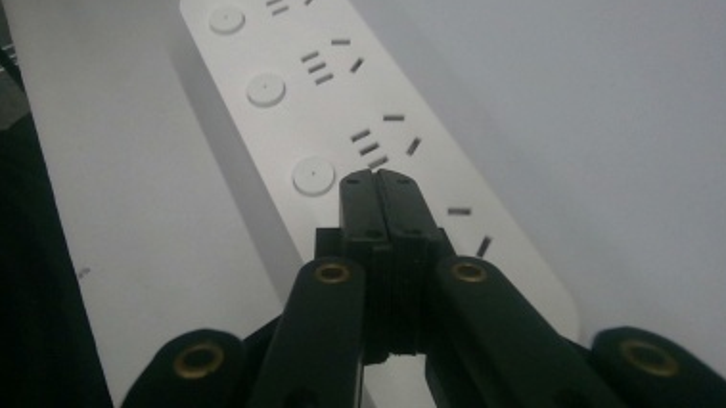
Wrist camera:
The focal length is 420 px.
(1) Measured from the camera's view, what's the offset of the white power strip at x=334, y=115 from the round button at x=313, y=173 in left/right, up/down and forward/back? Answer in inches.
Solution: right: 0.3; up: 0.9; forward: 0.4
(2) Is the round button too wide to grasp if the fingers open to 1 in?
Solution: nope
